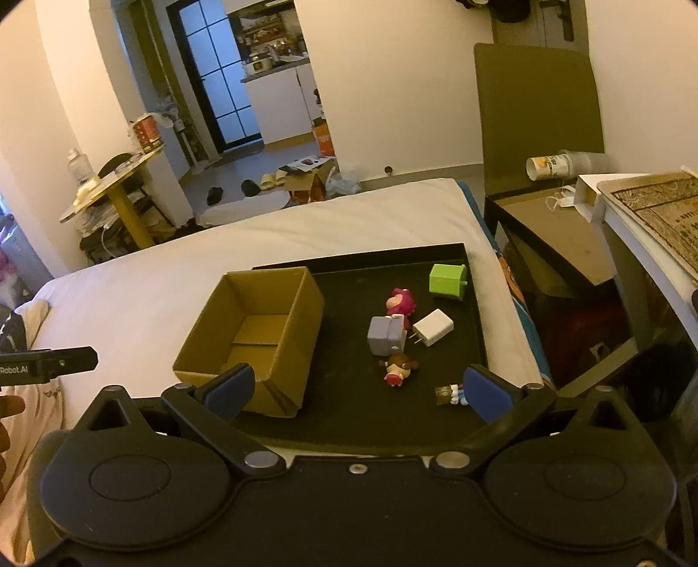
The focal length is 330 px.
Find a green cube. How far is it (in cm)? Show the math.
Pixel: (447, 280)
Endpoints: (429, 277), (467, 283)
Span in pixels = √((467 - 429)² + (283 - 277)²) = 38 px
Real span ≈ 5.4 cm
Depth = focal length · real span / span in pixels = 330 · 5.4 / 38 = 46.9 cm
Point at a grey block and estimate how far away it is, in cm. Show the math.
Pixel: (385, 335)
Endpoints: (367, 338), (406, 334)
Span in pixels = √((406 - 367)² + (338 - 334)²) = 39 px
Real span ≈ 4.7 cm
Depth = focal length · real span / span in pixels = 330 · 4.7 / 39 = 39.8 cm
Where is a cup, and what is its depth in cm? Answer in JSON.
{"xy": [545, 166], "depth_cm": 62.5}
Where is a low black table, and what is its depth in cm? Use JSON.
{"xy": [554, 236], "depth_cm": 52.4}
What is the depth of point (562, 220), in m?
0.553
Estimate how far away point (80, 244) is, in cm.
126.6
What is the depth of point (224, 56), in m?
2.221
